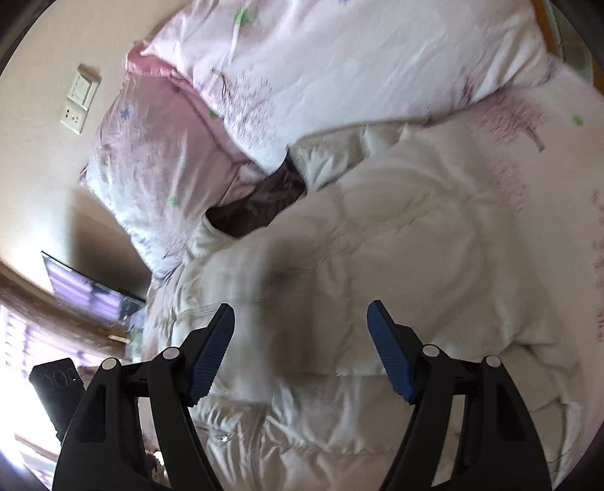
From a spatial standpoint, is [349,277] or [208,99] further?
[208,99]

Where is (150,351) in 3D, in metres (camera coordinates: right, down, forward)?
(-0.399, 0.278, 0.479)

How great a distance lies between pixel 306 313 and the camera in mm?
174

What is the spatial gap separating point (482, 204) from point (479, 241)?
27 mm

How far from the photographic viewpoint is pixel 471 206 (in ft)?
0.396

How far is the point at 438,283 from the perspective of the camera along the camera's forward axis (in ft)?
0.395

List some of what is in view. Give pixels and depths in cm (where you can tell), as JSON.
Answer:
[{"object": "screen", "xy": [86, 291]}, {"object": "matching duvet", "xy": [358, 56], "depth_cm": 16.6}, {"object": "wall socket", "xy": [79, 98]}]

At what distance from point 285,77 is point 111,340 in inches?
107.30

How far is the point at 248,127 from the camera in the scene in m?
0.282

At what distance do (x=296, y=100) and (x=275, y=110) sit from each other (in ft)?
0.102

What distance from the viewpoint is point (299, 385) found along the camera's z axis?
0.549ft

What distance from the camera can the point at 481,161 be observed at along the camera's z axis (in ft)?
0.429

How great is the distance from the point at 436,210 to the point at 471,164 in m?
0.051

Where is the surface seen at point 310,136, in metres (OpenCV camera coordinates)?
(0.012, -0.133, 0.259)

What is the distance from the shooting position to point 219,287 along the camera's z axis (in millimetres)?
217

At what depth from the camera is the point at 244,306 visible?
0.197m

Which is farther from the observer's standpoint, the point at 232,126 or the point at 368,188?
the point at 232,126
